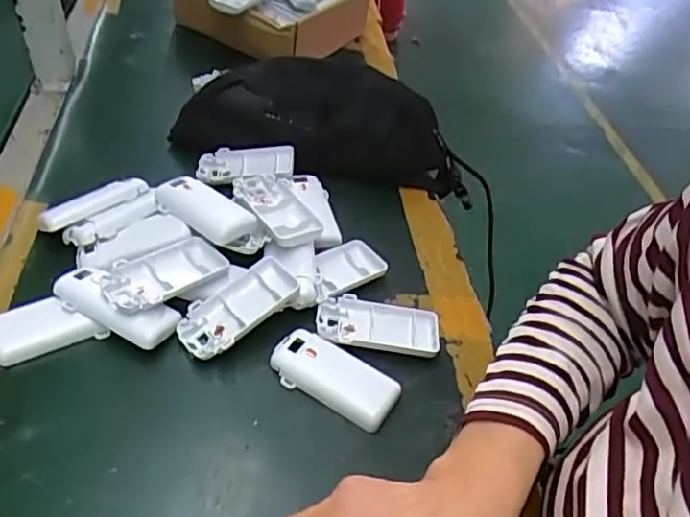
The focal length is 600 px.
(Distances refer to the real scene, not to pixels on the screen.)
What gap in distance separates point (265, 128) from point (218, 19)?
277 millimetres

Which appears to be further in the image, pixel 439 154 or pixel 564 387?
pixel 439 154

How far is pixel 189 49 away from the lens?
93.6cm

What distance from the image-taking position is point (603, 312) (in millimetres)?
385

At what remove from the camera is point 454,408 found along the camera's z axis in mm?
443

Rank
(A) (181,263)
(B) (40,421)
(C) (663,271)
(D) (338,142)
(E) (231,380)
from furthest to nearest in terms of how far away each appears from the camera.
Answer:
1. (D) (338,142)
2. (A) (181,263)
3. (E) (231,380)
4. (B) (40,421)
5. (C) (663,271)

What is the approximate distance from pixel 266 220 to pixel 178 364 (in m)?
0.146

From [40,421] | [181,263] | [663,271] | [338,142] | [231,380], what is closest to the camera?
[663,271]

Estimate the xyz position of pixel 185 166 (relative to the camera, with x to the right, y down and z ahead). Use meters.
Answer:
(-0.182, -0.104, 0.682)

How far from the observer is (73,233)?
496 mm

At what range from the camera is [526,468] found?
308 millimetres

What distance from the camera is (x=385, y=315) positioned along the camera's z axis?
0.494 metres

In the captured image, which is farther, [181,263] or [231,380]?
[181,263]

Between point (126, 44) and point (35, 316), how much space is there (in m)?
0.519

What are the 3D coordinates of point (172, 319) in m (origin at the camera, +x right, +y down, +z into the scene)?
(-0.132, 0.047, 0.452)

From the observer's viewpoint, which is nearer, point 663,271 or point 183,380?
point 663,271

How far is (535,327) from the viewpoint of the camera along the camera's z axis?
383 mm

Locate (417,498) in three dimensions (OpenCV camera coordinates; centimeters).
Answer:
(3.6, 11.8, 29.6)

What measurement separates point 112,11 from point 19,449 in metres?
0.735

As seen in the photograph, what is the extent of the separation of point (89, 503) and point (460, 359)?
283mm

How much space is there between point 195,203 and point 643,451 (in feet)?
1.252

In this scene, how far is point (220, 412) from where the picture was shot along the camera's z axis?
41.7 centimetres

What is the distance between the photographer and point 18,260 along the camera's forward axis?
1.623 ft
